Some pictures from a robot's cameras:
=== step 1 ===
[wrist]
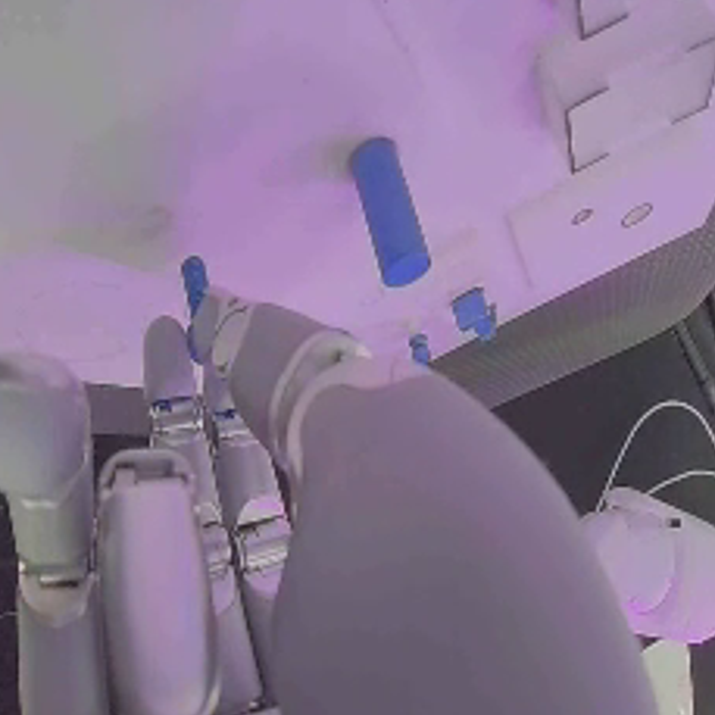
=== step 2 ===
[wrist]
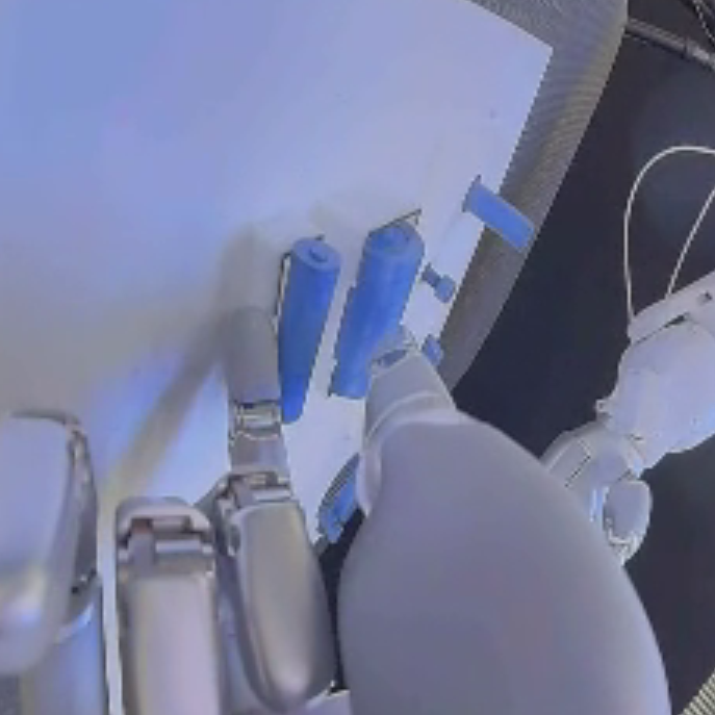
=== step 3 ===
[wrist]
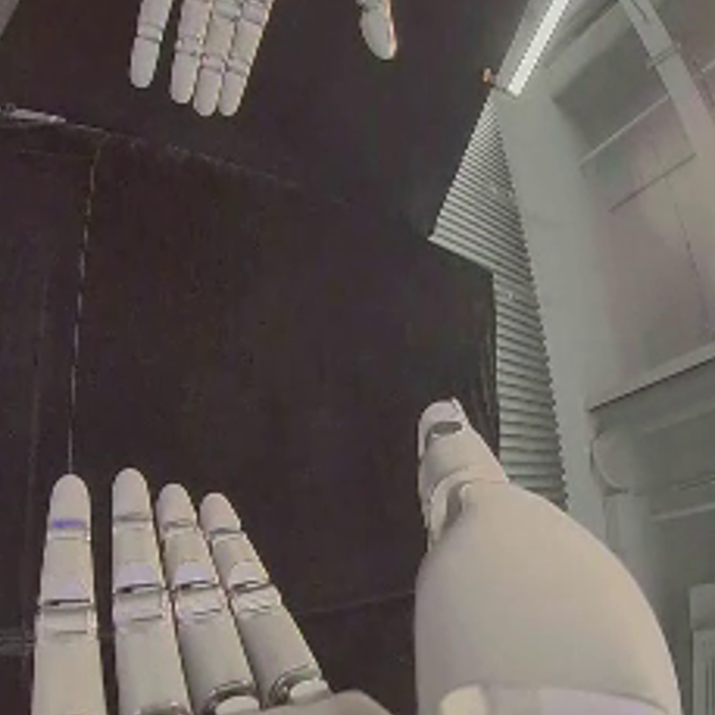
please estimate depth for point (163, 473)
about 27.2 inches
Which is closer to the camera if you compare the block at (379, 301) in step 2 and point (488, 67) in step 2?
the block at (379, 301) in step 2
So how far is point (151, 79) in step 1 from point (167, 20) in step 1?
about 0.6 inches
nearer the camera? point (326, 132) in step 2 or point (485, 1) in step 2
point (326, 132) in step 2
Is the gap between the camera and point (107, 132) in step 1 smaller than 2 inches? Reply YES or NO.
NO
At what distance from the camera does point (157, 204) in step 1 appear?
about 5.7 inches
